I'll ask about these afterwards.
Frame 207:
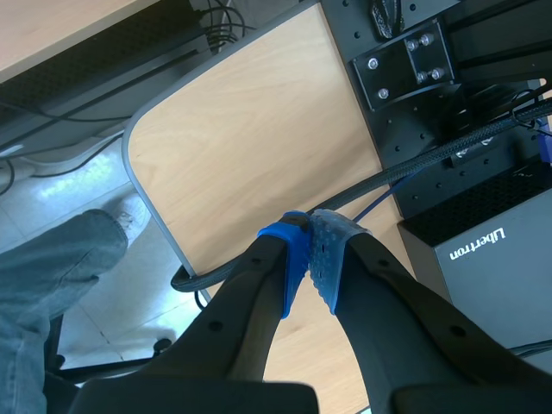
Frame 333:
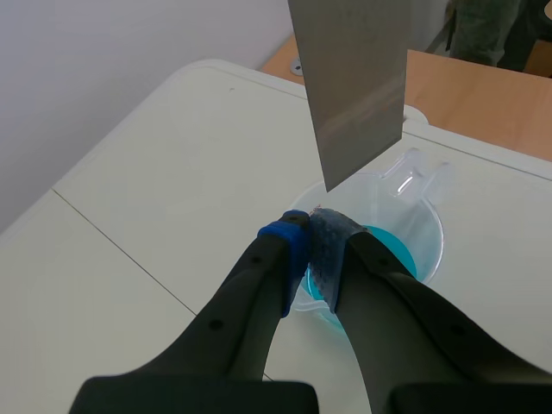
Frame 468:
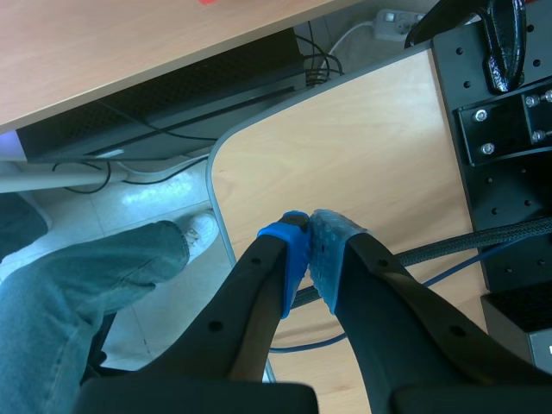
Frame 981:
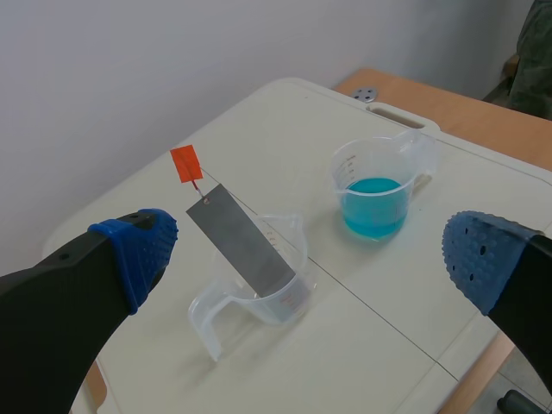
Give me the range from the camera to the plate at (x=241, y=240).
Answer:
roughly 341 millimetres
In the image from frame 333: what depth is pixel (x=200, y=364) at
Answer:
roughly 57 millimetres
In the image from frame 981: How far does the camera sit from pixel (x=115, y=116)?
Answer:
roughly 655 millimetres
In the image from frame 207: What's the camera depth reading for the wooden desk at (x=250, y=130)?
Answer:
roughly 341 millimetres
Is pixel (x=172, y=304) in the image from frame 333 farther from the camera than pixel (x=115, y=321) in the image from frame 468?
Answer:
nope
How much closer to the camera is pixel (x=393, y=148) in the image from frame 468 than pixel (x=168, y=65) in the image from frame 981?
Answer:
348 millimetres
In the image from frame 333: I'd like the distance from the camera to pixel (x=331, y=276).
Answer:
roughly 106 millimetres
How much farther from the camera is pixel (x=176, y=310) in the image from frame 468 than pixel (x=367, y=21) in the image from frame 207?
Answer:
833 millimetres
